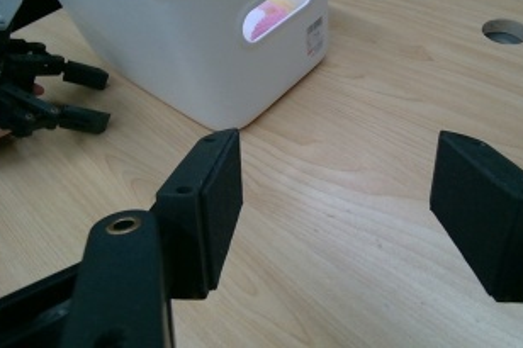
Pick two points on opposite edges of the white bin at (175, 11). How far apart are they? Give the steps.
Real span ~ 25.3 cm
Edges: (84, 34), (326, 34)
Span in the image = 326 - 84 = 242 px
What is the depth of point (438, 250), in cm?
25.8
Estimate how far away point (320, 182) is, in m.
0.303
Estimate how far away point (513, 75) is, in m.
0.365
